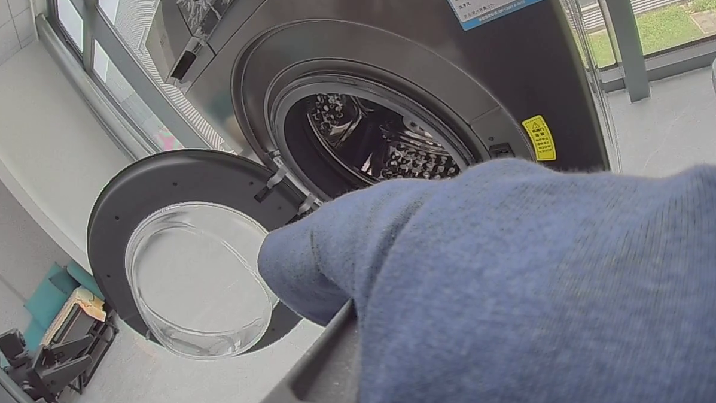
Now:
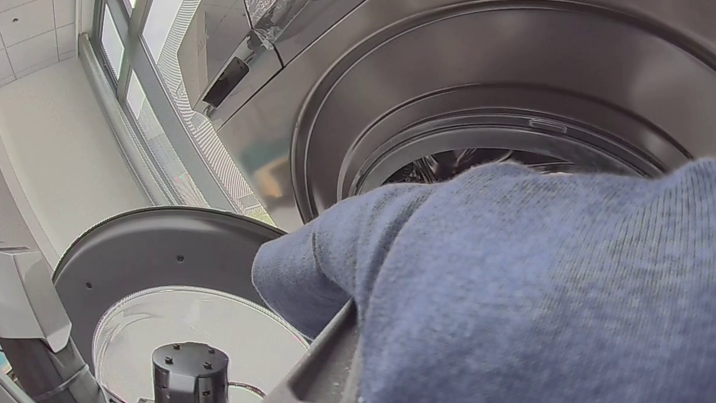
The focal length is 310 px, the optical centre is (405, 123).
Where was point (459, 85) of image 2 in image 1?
[303, 60]
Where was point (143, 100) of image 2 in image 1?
[109, 64]
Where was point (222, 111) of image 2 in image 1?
[185, 81]
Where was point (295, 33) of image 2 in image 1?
[217, 36]
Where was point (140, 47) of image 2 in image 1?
[98, 16]
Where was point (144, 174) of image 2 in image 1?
[123, 135]
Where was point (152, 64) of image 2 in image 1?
[111, 28]
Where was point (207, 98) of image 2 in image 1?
[174, 74]
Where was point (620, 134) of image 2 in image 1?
[385, 82]
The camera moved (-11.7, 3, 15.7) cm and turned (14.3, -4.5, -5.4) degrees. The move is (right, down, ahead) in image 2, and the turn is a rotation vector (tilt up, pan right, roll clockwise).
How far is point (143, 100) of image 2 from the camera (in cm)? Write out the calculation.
In image 1: (109, 64)
Lens distortion: too large to triangulate
Depth by eye ≈ 254.5 cm
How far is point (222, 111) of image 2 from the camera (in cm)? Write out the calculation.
In image 1: (185, 81)
Lens distortion: too large to triangulate
Depth by eye ≈ 33.3 cm
